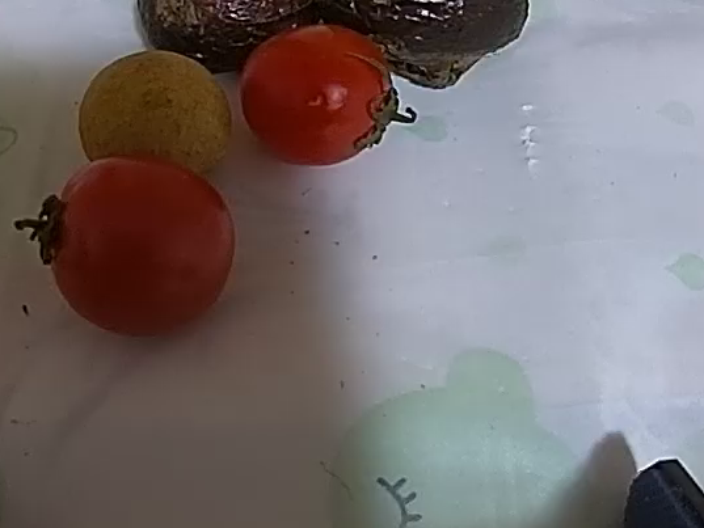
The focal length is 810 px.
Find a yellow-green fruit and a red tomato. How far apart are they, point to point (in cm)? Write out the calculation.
Yellow-green fruit: at (156, 101), depth ≈ 13.5 cm
Red tomato: at (135, 237), depth ≈ 11.7 cm
Gap in the image plane ≈ 2.4 cm
Depth gap = 13.5 − 11.7 = 1.8 cm
Distance = √(gap in the image plane² + depth gap²) = √(2.4² + 1.8²) = 3.0 cm
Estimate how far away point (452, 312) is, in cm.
13.2
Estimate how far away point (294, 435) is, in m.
0.120
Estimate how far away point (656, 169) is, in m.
0.149
